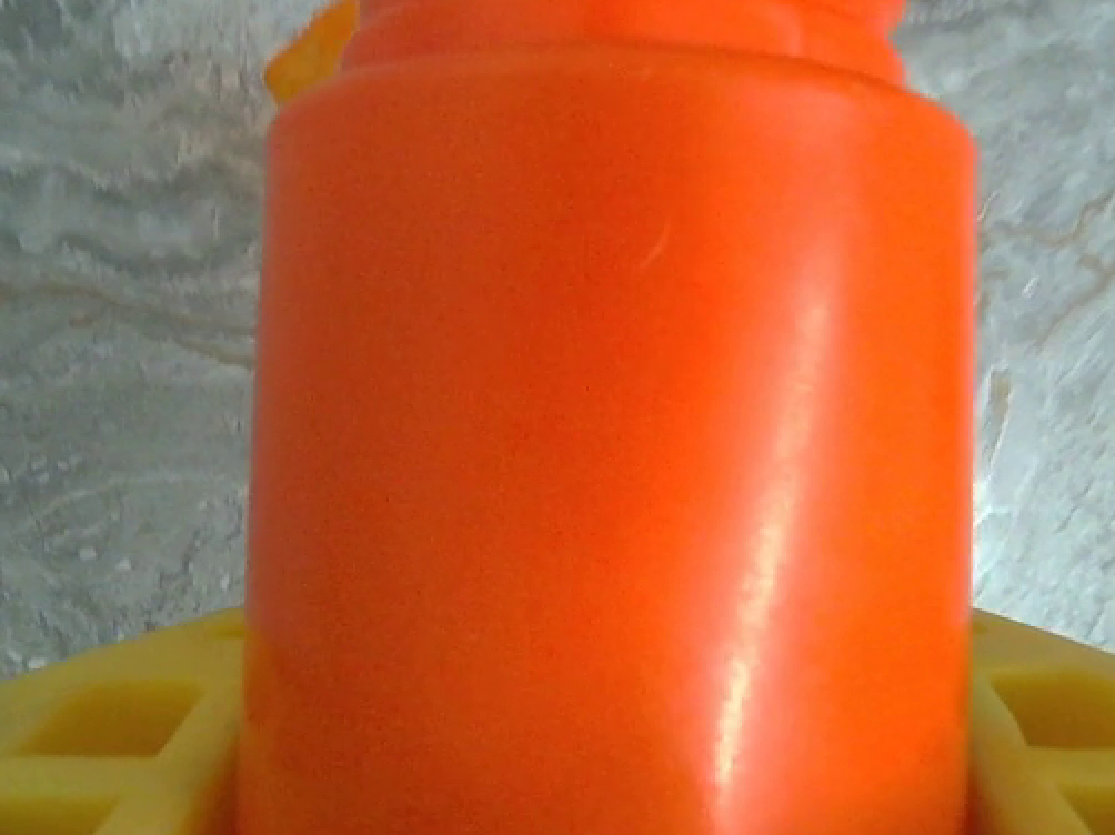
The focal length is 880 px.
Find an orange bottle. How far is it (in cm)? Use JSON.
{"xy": [611, 440], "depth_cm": 5.1}
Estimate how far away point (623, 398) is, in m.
0.05
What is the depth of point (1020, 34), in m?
0.24
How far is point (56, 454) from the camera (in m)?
0.17
